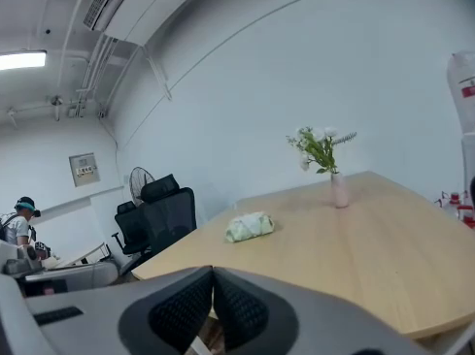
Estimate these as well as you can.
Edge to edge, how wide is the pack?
8.2 centimetres
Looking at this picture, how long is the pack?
16.2 centimetres
